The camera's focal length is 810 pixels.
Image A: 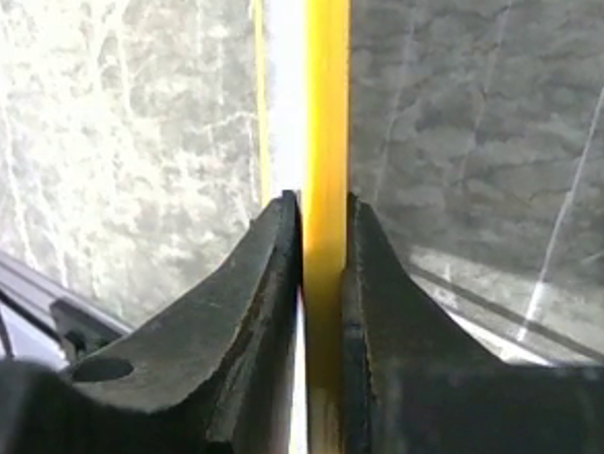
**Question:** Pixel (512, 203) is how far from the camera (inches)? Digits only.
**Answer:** 11.4

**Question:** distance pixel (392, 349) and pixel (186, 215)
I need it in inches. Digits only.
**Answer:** 15.7

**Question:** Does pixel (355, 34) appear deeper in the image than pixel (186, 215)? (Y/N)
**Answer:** N

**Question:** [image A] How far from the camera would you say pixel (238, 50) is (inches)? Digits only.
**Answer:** 14.3

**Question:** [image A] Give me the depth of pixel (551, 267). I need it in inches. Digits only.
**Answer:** 11.5

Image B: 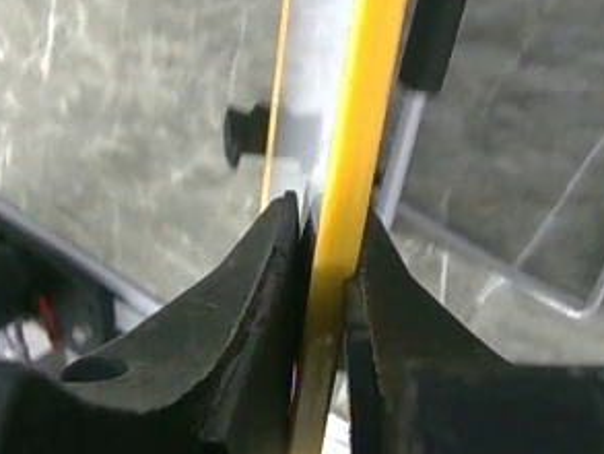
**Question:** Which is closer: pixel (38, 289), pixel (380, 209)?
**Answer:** pixel (380, 209)

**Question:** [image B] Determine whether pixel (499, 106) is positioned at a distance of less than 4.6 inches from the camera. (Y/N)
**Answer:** N

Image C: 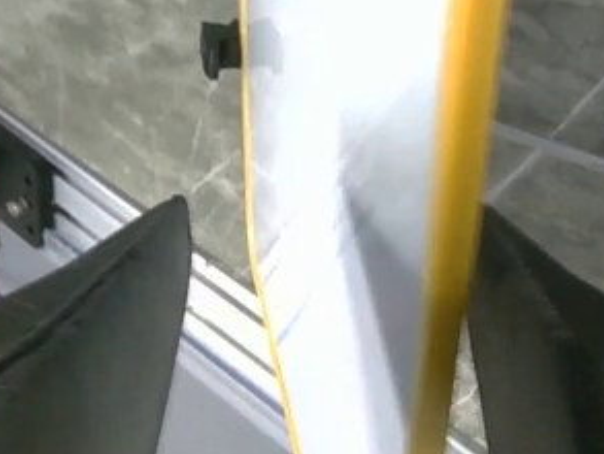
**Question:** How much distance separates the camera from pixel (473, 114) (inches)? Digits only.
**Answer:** 3.9

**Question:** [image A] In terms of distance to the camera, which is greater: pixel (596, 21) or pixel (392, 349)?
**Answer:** pixel (596, 21)

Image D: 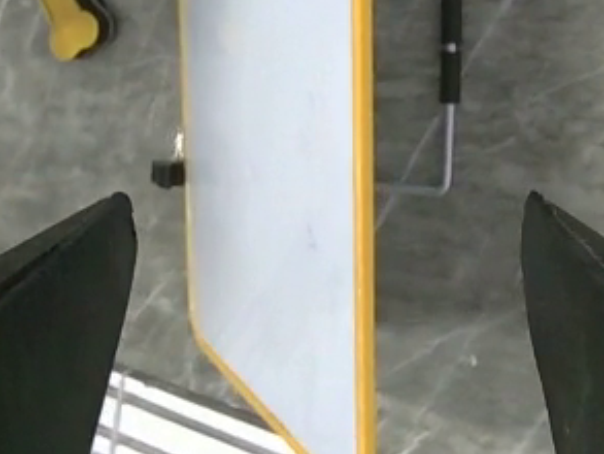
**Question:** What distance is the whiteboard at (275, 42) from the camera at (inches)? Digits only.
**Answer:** 12.5

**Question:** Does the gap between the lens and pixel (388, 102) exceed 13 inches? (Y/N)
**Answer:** Y

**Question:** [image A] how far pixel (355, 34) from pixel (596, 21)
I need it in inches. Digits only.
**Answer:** 4.0

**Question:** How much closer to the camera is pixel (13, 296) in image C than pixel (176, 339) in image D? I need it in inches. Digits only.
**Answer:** 16.3

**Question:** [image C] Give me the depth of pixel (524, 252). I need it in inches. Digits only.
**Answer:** 4.5

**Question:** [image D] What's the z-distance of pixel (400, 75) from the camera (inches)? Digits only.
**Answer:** 16.3

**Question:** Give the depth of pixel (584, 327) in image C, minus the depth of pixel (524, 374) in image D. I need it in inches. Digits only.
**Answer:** -13.1

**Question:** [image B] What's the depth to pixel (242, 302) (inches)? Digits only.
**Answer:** 3.9

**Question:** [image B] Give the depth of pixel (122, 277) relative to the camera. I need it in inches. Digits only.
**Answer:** 20.5

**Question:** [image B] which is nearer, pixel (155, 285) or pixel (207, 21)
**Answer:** pixel (207, 21)

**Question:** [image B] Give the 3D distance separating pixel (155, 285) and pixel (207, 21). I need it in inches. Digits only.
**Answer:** 7.3

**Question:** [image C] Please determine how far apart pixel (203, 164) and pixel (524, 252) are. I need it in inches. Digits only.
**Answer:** 11.6

